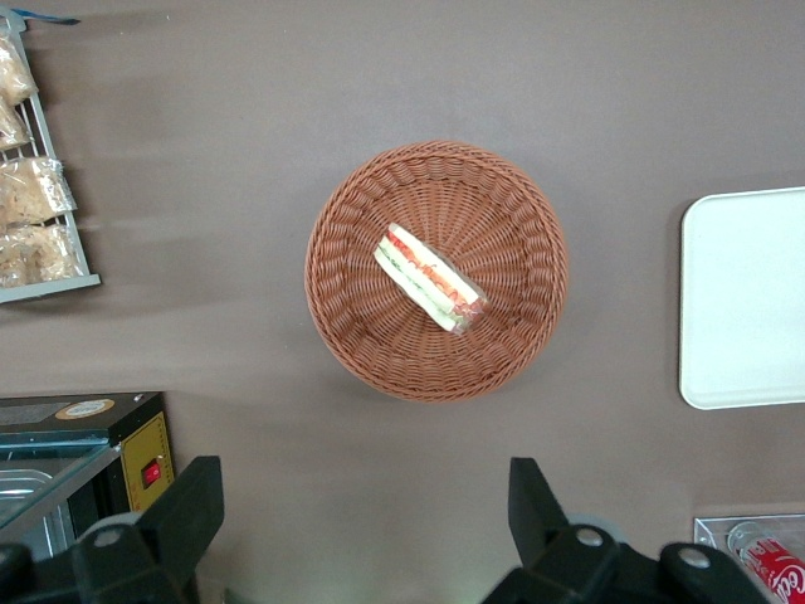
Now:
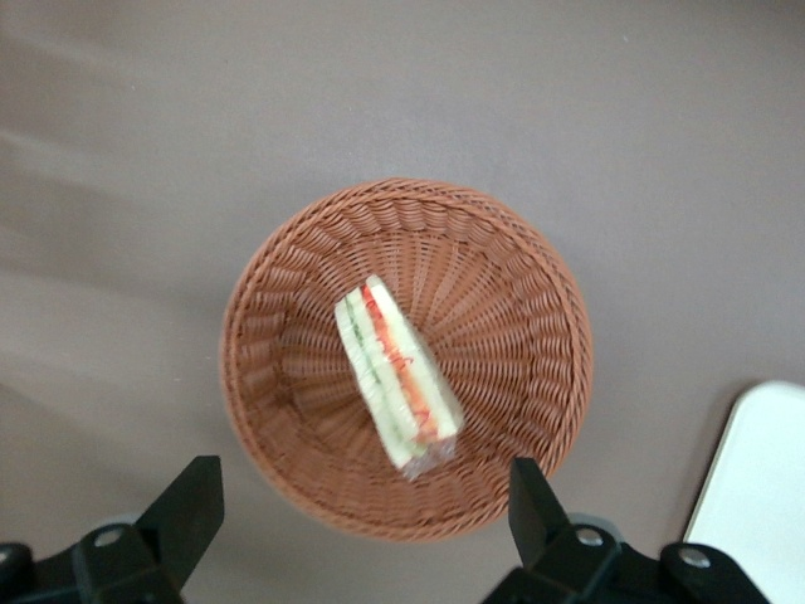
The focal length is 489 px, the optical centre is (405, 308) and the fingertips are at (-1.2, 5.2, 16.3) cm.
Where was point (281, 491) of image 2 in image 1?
[382, 389]
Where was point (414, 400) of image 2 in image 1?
[445, 288]
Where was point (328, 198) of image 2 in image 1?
[344, 182]
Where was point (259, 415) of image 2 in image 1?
[351, 345]
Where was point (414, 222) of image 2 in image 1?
[406, 177]
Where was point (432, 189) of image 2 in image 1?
[409, 150]
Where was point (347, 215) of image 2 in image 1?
[360, 189]
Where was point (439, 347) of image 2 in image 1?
[454, 257]
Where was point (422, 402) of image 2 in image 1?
[451, 287]
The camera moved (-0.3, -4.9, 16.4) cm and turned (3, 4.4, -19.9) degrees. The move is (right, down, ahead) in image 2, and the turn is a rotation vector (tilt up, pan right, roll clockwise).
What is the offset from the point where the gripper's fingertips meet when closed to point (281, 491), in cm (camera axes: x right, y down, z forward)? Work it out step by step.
Match in image 1: (382, 389)
Lens distortion: small
Without the rotation = (382, 389) rotated by (-3, -4.4, 19.9) degrees = (313, 396)
Shift in y = 396 − 491 = -95 px
Pixels from centre = 396 − 308 = 88 px
Depth = (focal length × move down − pixels from centre × move ahead) ÷ shift = (489 × (-4.9) − 88 × 16.4) ÷ (-95) = (-2396.1 − 1443.2) ÷ (-95) = -3839.3 ÷ (-95) = 40.4 cm
Right of the camera ≈ -10.4 cm
Down from the camera ≈ 15.2 cm
From the fingertips = (right, down, depth) − fingertips = (-10.4, 15.2, 40.4) − (-1.2, 5.2, 16.3) = (-9.2, 10.0, 24.1) cm
Between the fingers? no
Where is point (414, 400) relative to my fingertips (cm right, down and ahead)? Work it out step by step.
Match in image 1: (445, 288)
Lens distortion: small
Without the rotation = (445, 288) rotated by (-3, -4.4, 19.9) degrees = (408, 321)
Shift in y = 321 − 400 = -79 px
Pixels from centre = 321 − 308 = 13 px
Depth = (focal length × move down − pixels from centre × move ahead) ÷ shift = (489 × (-4.9) − 13 × 16.4) ÷ (-79) = (-2396.1 − 213.2) ÷ (-79) = -2609.3 ÷ (-79) = 33.0 cm
Right of the camera = (x − centre x) × depth ÷ focal length = (414 − 405) × 33.0 ÷ 489 = 0.6 cm
Down from the camera = (y − centre y) × depth ÷ focal length = (400 − 308) × 33.0 ÷ 489 = 6.2 cm
From the fingertips = (right, down, depth) − fingertips = (0.6, 6.2, 33.0) − (-1.2, 5.2, 16.3) = (1.8, 1.0, 16.7) cm
Between the fingers? no
